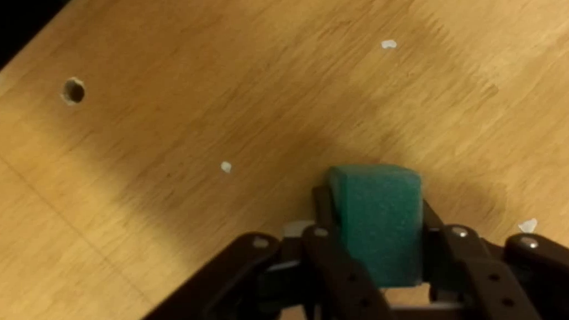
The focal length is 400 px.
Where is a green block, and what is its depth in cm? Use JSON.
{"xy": [376, 191], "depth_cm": 13.8}
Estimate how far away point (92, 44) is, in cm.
16.2
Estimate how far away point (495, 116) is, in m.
0.17
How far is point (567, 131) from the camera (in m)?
0.17
